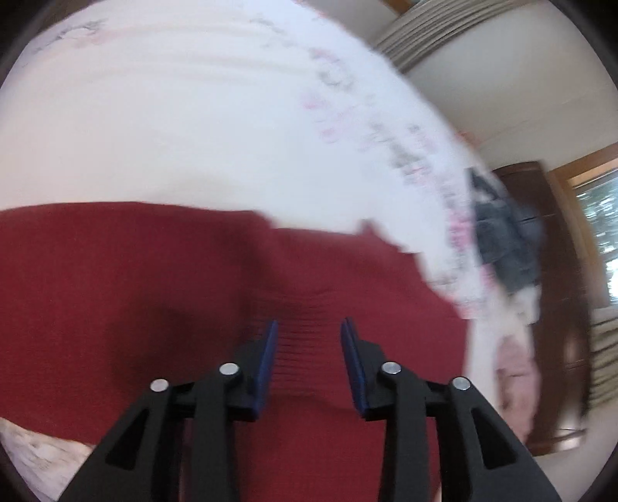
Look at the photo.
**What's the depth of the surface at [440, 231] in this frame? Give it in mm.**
457 millimeters

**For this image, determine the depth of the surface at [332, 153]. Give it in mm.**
318 millimeters

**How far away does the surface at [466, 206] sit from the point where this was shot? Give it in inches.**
25.2 inches

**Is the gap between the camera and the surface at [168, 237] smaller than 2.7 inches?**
no

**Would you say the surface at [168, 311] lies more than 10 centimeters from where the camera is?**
yes

